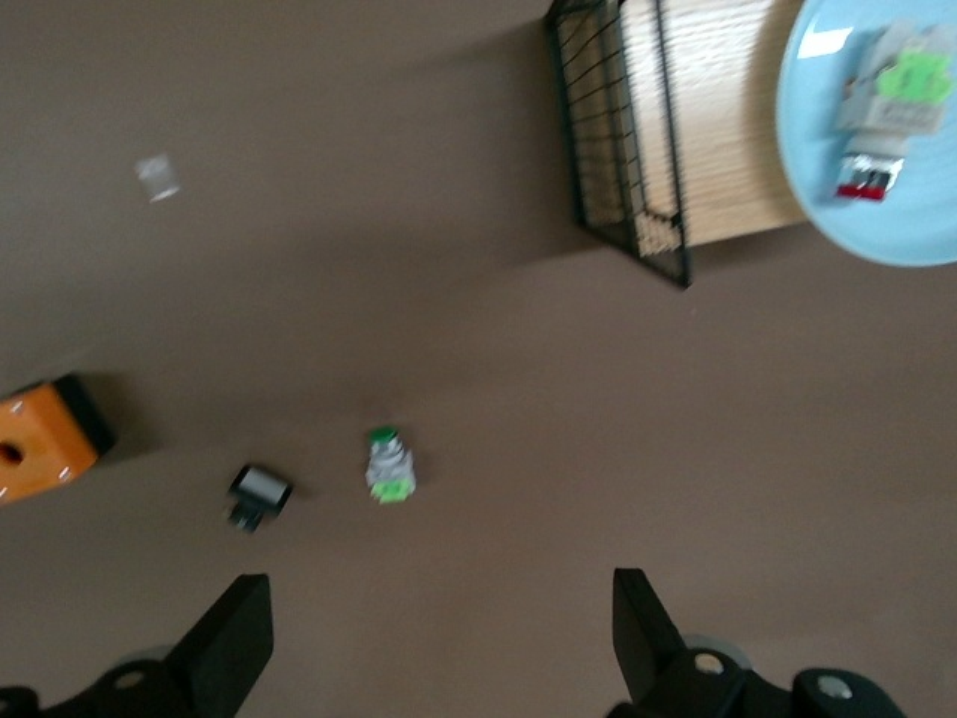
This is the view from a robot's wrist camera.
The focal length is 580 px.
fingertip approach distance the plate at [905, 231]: 17 centimeters
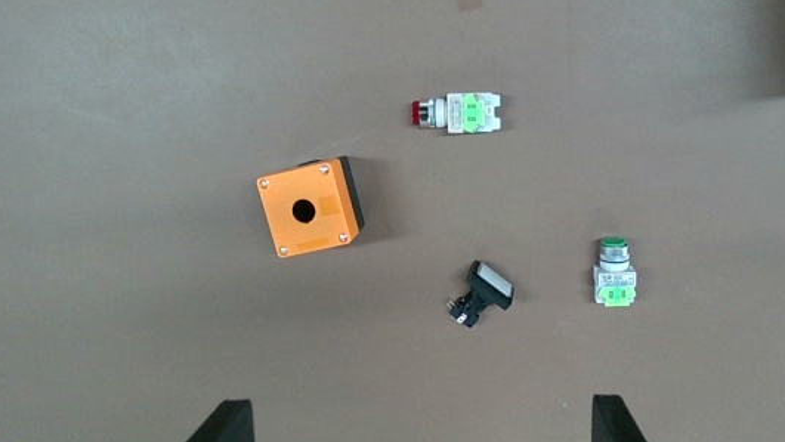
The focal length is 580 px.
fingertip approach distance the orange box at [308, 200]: 35 centimeters
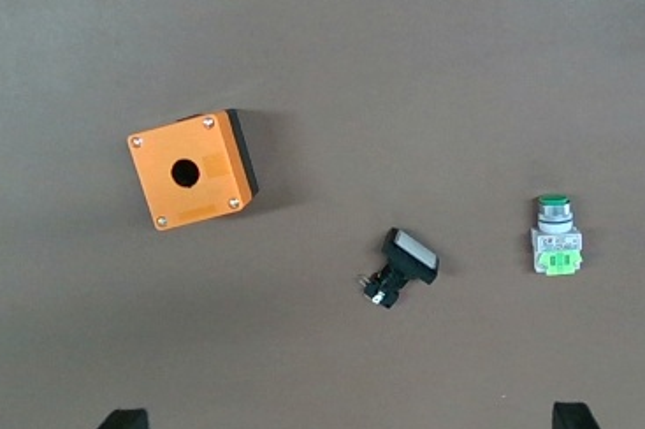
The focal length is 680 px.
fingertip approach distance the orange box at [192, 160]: 35 centimeters
